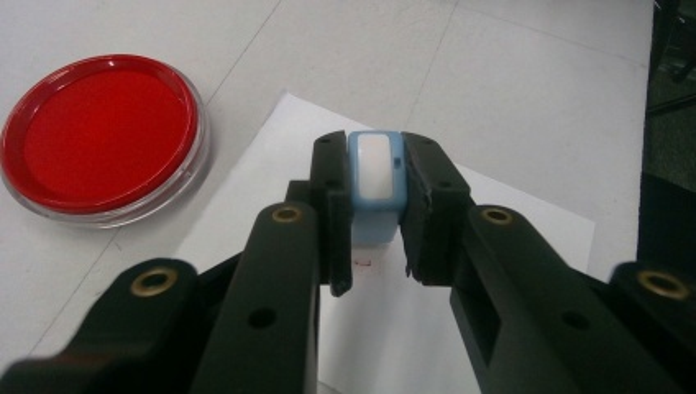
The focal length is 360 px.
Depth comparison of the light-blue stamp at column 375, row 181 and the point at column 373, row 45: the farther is the point at column 373, row 45.
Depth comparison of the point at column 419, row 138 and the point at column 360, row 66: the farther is the point at column 360, row 66.
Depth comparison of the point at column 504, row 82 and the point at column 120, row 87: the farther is the point at column 504, row 82.
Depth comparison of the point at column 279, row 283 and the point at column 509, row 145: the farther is the point at column 509, row 145.
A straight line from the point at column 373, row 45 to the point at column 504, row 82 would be 7.1 cm long.
